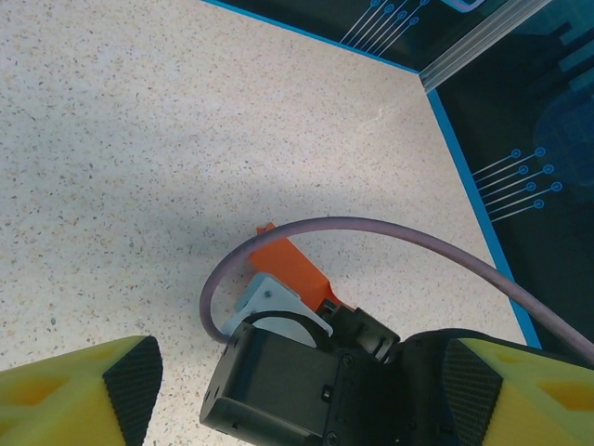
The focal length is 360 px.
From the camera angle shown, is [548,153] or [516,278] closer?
[548,153]

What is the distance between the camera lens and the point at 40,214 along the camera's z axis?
0.30 m

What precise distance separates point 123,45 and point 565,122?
73.8 cm

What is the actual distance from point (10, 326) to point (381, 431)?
267 mm

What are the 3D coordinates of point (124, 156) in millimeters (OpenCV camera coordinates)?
(-171, -65, 357)

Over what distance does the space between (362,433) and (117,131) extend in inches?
13.56

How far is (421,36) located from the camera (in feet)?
2.42

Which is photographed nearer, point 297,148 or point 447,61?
point 297,148

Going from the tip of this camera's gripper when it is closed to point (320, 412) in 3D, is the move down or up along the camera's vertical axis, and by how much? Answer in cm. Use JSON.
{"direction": "down", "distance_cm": 5.5}

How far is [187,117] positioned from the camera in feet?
1.36

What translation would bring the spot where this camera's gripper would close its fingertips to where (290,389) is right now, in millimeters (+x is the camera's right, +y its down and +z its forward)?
(-5, 44, 76)

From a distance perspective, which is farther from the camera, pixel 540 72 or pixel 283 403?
pixel 540 72

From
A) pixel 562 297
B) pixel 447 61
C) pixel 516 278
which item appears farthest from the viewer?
pixel 447 61

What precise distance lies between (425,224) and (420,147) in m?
0.17

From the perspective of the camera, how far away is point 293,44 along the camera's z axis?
1.923ft

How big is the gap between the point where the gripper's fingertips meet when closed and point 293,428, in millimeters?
95

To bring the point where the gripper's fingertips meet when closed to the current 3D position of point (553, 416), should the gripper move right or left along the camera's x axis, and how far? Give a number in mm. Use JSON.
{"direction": "right", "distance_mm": 39}

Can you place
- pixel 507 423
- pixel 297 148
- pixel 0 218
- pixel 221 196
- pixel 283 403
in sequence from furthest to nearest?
pixel 297 148, pixel 221 196, pixel 0 218, pixel 283 403, pixel 507 423

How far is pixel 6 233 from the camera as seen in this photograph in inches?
11.04

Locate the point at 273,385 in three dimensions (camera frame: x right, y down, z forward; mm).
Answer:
(-11, 76, 168)

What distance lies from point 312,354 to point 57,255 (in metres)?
0.24

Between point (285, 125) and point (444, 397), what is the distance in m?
0.42

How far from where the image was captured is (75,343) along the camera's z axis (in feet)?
0.92

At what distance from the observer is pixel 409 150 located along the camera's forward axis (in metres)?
0.67

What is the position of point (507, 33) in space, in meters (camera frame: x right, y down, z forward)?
(0.429, -0.384, 0.729)

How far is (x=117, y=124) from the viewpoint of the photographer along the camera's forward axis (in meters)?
0.36

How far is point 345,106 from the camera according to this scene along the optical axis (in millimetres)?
603
